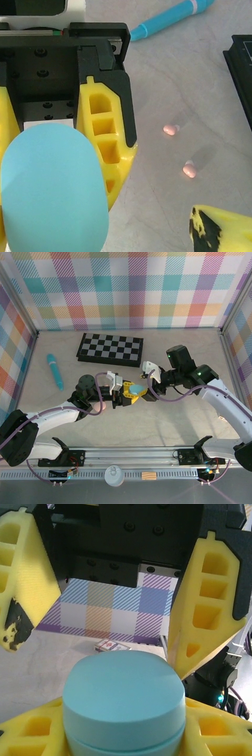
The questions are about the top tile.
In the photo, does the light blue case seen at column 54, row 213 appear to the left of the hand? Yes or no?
Yes
